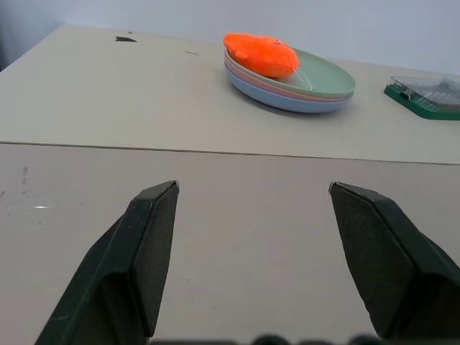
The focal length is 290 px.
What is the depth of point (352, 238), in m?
0.087
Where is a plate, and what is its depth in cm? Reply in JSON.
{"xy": [288, 103], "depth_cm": 35.2}
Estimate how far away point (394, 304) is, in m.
0.067
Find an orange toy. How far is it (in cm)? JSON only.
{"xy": [262, 54], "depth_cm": 37.7}
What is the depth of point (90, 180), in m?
0.225
